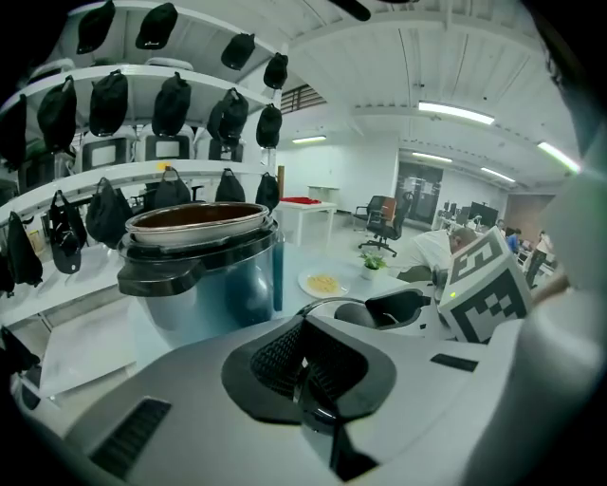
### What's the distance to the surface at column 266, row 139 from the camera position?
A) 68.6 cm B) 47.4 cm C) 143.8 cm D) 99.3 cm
A

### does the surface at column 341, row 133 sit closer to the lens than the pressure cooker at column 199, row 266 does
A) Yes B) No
B

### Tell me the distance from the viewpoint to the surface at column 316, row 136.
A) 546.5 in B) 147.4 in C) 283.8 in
B

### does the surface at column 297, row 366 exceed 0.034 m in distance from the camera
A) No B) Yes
B

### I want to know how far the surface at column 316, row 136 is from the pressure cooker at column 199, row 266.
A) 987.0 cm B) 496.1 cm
B

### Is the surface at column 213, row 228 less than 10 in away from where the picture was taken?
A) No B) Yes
B

